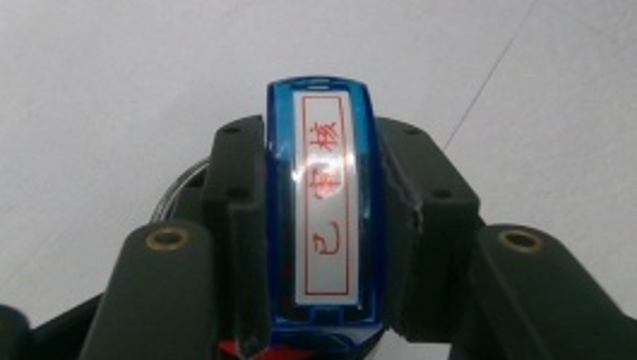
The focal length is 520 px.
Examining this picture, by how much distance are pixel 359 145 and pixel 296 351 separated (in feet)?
0.177

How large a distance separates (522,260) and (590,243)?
0.366 ft

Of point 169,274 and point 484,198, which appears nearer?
point 169,274

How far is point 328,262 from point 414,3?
5.27 inches

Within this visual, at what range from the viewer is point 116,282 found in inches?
2.65

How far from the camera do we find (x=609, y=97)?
199 millimetres

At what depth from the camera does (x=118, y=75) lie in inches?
6.52

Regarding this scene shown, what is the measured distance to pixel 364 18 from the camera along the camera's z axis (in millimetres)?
194

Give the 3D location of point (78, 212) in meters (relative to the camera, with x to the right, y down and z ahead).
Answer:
(-0.069, 0.009, 0.145)

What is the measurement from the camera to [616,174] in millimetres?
185

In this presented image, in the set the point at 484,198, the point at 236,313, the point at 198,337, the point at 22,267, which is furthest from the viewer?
the point at 484,198

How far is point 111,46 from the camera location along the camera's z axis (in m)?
0.170

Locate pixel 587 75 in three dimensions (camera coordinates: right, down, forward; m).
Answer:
(0.099, -0.038, 0.202)

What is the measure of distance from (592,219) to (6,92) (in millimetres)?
191

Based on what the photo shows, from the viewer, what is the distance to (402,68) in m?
0.187

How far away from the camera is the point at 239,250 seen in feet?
0.283

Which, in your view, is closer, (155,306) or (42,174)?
(155,306)

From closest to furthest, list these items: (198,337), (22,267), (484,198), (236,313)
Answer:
(198,337) → (236,313) → (22,267) → (484,198)

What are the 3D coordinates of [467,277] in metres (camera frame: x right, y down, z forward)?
(0.024, 0.016, 0.086)

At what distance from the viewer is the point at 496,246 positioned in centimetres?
8.0

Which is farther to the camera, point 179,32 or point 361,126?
point 179,32

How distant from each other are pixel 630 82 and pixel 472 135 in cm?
7.1

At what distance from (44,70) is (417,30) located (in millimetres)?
129
